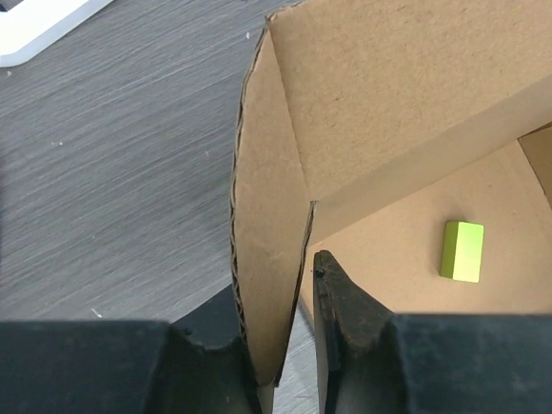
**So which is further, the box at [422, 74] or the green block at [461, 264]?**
the green block

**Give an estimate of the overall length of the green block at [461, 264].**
approx. 5.1 cm

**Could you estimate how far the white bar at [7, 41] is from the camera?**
approx. 31.9 cm

